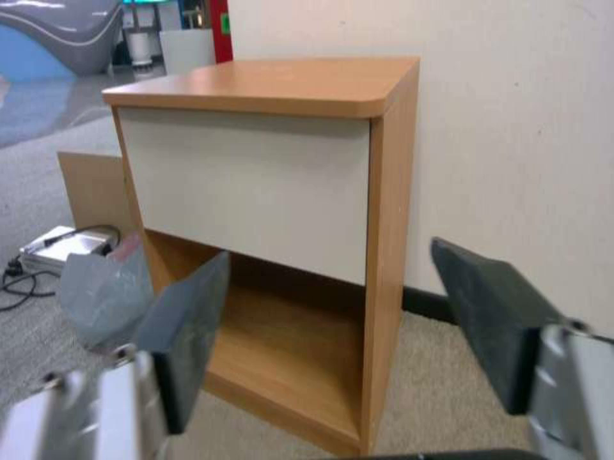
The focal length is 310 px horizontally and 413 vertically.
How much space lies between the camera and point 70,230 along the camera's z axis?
1.069 metres

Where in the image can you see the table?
[268,84]

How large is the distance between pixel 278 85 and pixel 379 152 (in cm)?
14.7

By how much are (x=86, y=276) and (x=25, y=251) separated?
1.908 ft

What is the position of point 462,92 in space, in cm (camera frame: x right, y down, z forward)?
(29.7, -20.2, 59.5)

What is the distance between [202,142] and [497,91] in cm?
53.0

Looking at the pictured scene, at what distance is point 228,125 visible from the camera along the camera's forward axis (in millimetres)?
382

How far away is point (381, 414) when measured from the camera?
0.566 metres

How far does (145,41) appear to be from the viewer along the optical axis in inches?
182.49

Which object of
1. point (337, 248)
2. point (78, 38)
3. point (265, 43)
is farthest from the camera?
point (78, 38)

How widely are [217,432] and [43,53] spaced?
5013mm

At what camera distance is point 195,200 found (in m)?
0.452

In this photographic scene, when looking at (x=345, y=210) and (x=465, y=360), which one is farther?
(x=465, y=360)

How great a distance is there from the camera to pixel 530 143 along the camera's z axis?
1.909ft

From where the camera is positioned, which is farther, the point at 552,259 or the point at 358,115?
the point at 552,259

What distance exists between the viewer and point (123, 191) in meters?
1.017

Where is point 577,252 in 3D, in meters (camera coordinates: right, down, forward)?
(0.539, 0.030, 0.615)

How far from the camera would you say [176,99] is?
38.0cm
